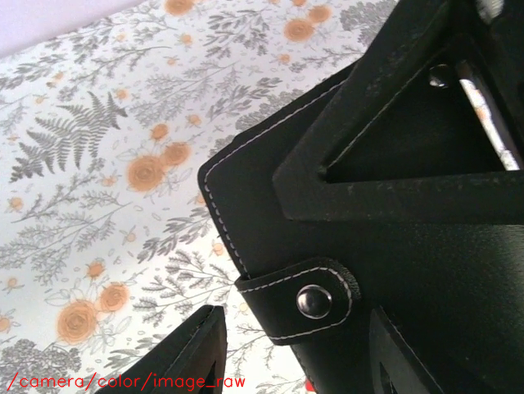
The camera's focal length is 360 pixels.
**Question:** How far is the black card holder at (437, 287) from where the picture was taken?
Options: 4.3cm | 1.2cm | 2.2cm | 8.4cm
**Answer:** 8.4cm

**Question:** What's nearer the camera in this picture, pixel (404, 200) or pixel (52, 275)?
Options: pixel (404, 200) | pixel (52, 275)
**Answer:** pixel (404, 200)

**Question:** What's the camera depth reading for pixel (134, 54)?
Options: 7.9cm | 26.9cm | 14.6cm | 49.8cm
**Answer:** 49.8cm

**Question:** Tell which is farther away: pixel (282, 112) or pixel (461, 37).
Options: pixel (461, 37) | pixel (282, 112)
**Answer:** pixel (282, 112)

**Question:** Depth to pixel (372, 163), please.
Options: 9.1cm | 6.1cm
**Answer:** 9.1cm

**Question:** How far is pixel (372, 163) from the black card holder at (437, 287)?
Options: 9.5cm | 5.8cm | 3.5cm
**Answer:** 3.5cm

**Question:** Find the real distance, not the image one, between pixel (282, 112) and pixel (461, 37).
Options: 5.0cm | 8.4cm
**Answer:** 5.0cm

